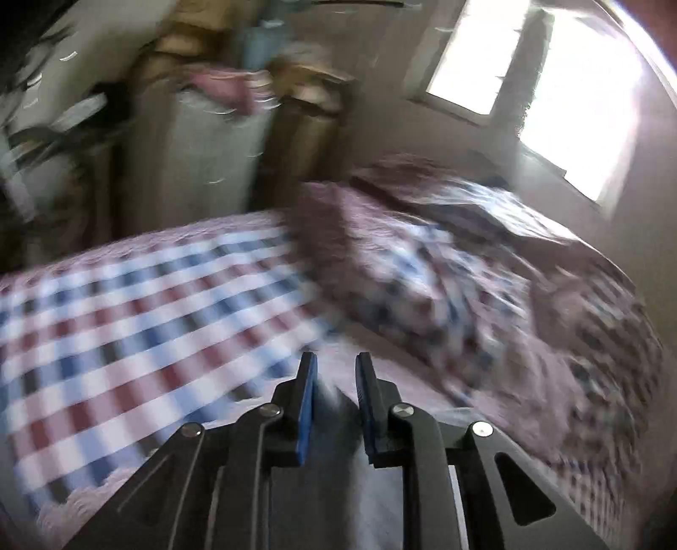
What's the camera depth reading for the spot at pixel (x=455, y=255)? Roughly is fine.
=> approximately 38 centimeters
Distance of the spot at pixel (x=405, y=106) from the lens? Roughly is fine.
=> approximately 84 centimeters
Is the camera more than 30 centimeters away from the spot at pixel (x=402, y=169)? Reply YES or NO.
=> YES
How do the spot at pixel (x=551, y=364) and the spot at pixel (x=235, y=346) compare, which is closer to the camera?
=> the spot at pixel (x=235, y=346)
